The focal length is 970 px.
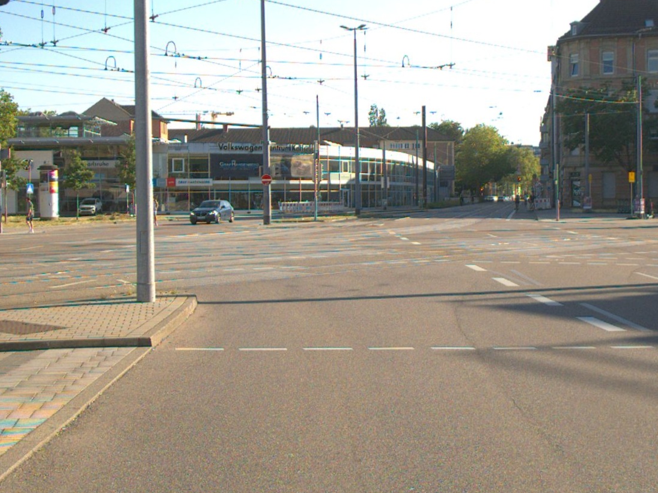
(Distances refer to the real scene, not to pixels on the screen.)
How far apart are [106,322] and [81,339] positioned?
1298mm

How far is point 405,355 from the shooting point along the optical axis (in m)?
10.1

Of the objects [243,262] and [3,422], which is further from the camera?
[243,262]

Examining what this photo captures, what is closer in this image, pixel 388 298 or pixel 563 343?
pixel 563 343

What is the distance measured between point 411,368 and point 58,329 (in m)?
4.04

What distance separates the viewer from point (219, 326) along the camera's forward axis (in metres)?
12.1

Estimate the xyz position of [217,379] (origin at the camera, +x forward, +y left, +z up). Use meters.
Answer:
(8.56, 0.98, -1.11)

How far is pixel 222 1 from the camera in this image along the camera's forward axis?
2052cm

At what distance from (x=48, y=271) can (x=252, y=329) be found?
10.7 meters

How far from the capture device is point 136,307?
42.3 feet

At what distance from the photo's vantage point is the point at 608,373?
921 centimetres

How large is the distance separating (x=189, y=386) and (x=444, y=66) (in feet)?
81.0

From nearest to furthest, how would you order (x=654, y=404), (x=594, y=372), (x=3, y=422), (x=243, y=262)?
(x=3, y=422) < (x=654, y=404) < (x=594, y=372) < (x=243, y=262)

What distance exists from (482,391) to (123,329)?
4.44 m

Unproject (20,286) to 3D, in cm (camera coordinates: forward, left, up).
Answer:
(1764, 562, -68)

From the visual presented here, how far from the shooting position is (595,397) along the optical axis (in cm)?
799

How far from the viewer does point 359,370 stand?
9.09m

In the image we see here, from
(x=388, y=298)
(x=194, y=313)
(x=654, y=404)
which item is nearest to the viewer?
(x=654, y=404)

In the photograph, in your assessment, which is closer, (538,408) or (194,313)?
(538,408)

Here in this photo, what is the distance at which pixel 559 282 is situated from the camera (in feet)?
61.1

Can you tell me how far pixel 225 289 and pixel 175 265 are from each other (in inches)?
244

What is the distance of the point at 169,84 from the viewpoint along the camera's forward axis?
33.6m

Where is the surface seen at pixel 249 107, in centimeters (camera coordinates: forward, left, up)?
(5072, 418, 695)
